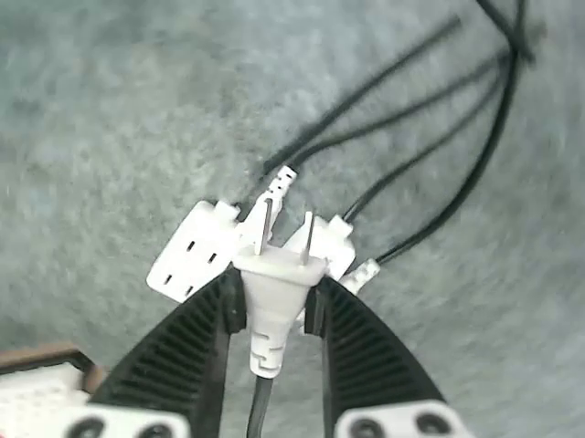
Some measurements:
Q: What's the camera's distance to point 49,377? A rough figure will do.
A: Estimated at 24 cm.
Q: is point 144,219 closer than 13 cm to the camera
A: no
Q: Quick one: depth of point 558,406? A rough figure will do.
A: That's 27 cm.
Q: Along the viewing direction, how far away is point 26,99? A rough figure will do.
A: I'd estimate 19 cm.
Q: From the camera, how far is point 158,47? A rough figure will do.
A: Close to 18 cm.
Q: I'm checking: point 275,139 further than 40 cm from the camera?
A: no
